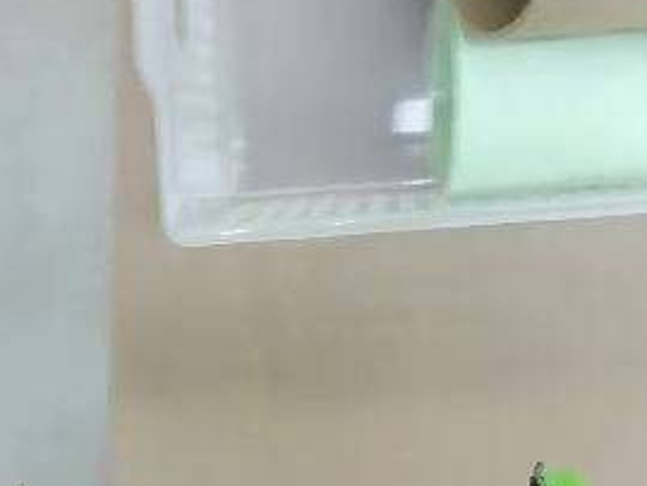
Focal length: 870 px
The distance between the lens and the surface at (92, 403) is 138.9 cm.
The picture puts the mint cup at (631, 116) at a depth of 31.2 cm.
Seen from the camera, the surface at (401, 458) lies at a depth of 41.8 cm.
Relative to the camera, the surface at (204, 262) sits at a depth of 41.6 cm.
